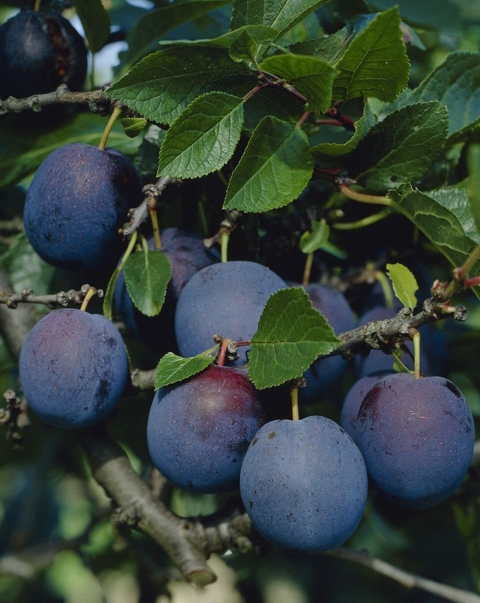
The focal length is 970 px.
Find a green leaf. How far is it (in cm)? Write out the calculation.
Location: (172, 80)
Opposite edges: (112, 97), (241, 63)
Size in pixels = √((241 − 112)² + (97 − 63)²) = 133 px
True size ≈ 4.5 cm
Depth = focal length × true size / size in pixels = 970 × 4.5 / 133 = 32.8 cm
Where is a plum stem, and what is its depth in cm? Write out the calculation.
Location: (416, 353)
Opposite edges: (416, 328), (417, 378)
Size in pixels = √((417 − 416)² + (378 − 328)²) = 50 px
True size ≈ 1.6 cm
Depth = focal length × true size / size in pixels = 970 × 1.6 / 50 = 31.0 cm
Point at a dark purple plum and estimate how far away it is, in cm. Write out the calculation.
Location: (415, 437)
Opposite edges: (403, 373), (427, 507)
Size in pixels = √((427 − 403)² + (507 − 373)²) = 136 px
True size ≈ 4.4 cm
Depth = focal length × true size / size in pixels = 970 × 4.4 / 136 = 31.4 cm
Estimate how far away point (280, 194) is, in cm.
33.8
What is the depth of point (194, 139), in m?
0.336
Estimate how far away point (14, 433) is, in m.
0.386
